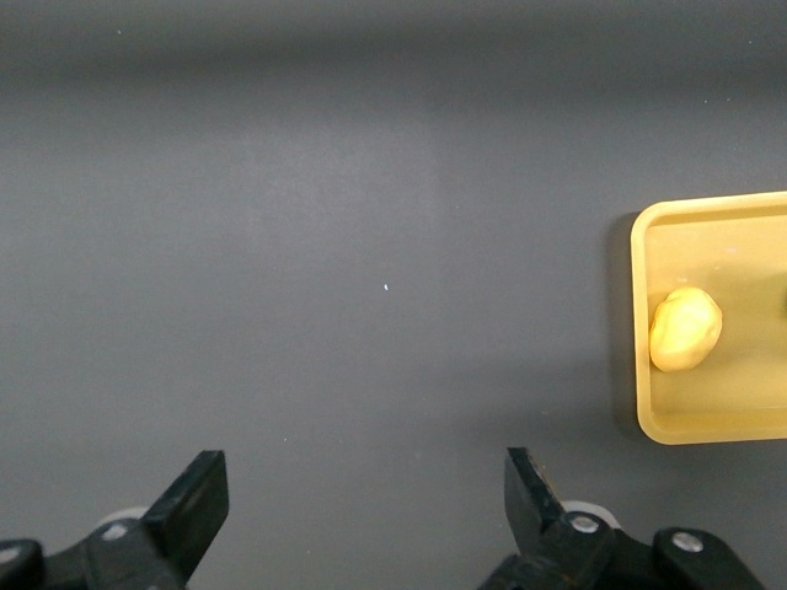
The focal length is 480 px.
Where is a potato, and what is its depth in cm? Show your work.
Location: (686, 328)
Edge pixels: (651, 362), (713, 300)
Size in pixels = √((713 - 651)² + (362 - 300)²) = 88 px
True size ≈ 8.8 cm
Depth = focal length · true size / size in pixels = 480 · 8.8 / 88 = 48.0 cm
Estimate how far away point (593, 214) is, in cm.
52.9
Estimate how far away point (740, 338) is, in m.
0.529
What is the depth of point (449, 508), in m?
0.569
